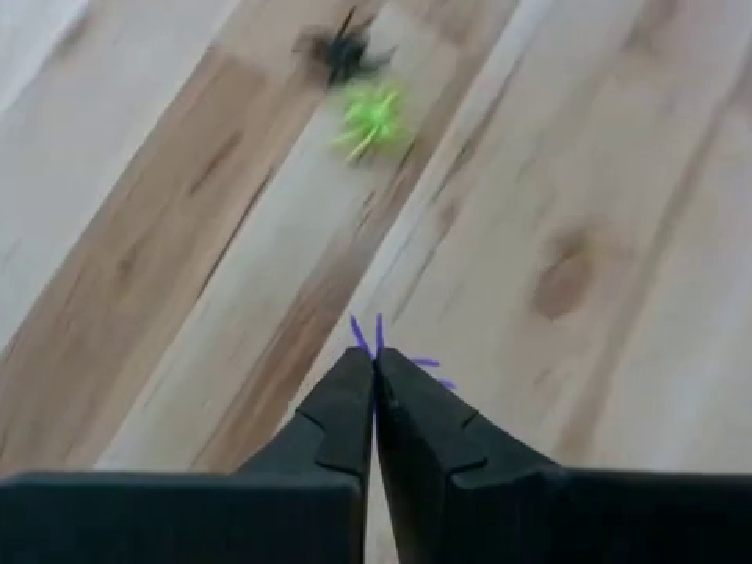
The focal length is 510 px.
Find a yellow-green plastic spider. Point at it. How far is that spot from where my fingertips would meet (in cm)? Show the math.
Where the fingertips would meet: at (376, 374), depth ~ 11.0 cm
Yellow-green plastic spider: at (373, 118), depth ~ 18.3 cm
Forward = object depth - fingertip depth = 18.3 - 11.0 = 7.3 cm
Right of the fingertips ~ 0.6 cm
Down from the fingertips ~ -8.0 cm
Distance = sqrt(forward**2 + right**2 + down**2) = sqrt(7.3**2 + 0.6**2 + (-8.0)**2) = 10.8 cm
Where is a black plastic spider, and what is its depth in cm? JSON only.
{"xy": [334, 49], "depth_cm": 18.5}
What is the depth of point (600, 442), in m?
0.181
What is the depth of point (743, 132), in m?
0.201
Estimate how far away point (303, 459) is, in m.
0.061
